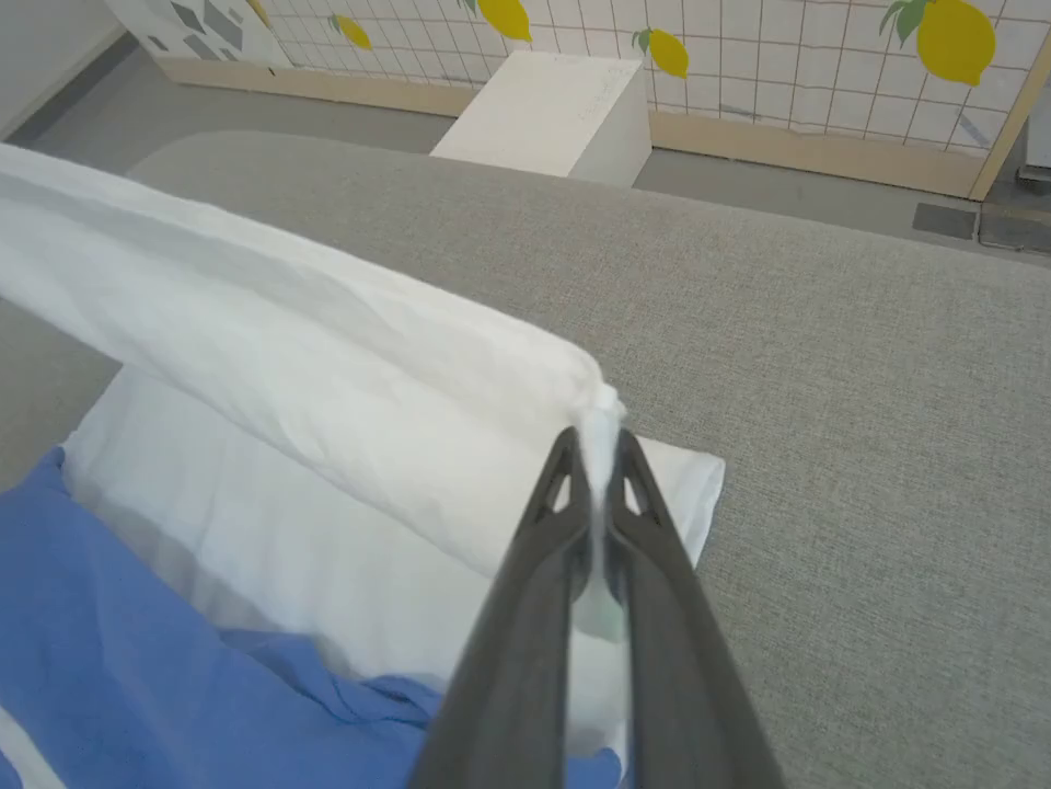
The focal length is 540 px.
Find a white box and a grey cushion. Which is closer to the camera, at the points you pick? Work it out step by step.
White box: pixel (555, 122), depth ~ 74.1 cm
Grey cushion: pixel (988, 573), depth ~ 18.5 cm
Comparison: 18.5 < 74.1
Answer: grey cushion
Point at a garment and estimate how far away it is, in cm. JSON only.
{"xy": [156, 702], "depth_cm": 18.7}
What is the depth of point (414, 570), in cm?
22.5
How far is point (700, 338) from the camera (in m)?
0.258
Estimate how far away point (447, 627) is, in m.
0.210
